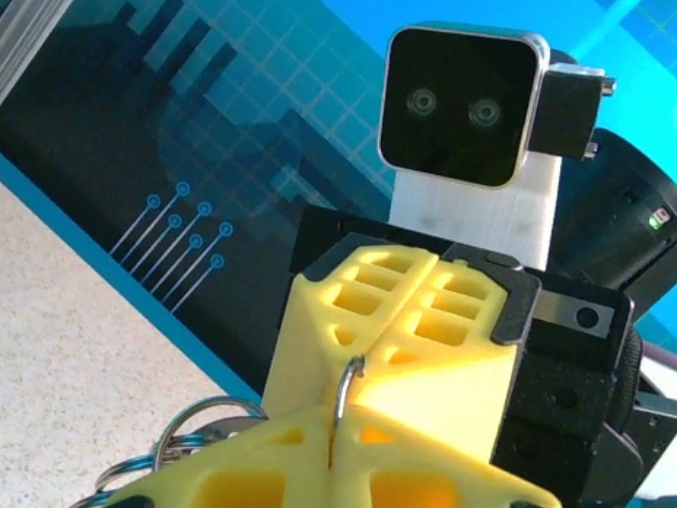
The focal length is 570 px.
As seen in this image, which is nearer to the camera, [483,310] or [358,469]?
[358,469]

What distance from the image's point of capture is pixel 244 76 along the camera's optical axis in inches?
25.94

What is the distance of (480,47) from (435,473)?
121 mm

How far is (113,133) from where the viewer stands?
69.8 cm

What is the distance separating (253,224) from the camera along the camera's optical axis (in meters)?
0.698

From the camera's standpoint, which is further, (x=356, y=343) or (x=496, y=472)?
(x=356, y=343)

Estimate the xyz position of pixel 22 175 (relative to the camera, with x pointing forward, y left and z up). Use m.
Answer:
(0.726, 0.415, 0.102)

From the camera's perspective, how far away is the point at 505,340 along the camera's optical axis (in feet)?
0.378

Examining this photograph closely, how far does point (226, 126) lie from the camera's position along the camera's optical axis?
675 mm

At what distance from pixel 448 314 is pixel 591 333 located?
67mm

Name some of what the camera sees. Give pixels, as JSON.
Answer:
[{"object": "keyring", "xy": [346, 386]}]

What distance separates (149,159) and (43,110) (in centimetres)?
15.6

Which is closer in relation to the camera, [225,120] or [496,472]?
[496,472]

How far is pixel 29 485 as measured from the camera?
41.9cm

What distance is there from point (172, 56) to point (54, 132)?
0.189m

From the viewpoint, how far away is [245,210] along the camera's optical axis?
69.5 cm

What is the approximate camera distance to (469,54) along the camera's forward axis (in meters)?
0.157

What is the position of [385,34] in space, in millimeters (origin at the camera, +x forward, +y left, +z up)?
(625, -53, 245)
